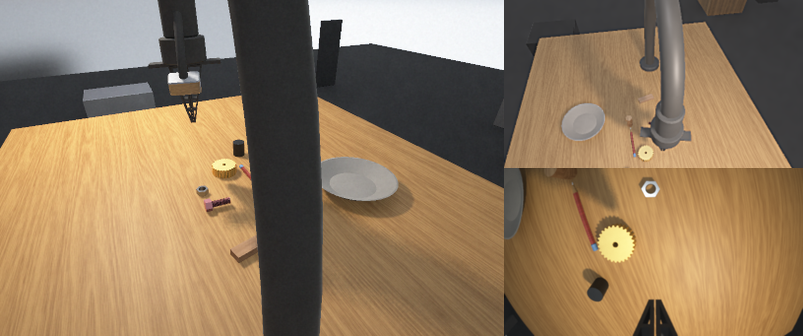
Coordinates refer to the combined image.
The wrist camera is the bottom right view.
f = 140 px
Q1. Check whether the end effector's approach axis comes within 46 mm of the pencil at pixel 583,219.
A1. no

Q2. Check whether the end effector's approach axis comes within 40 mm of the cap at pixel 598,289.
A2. no

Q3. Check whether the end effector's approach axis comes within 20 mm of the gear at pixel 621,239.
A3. no

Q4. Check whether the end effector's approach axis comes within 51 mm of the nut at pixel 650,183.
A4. no

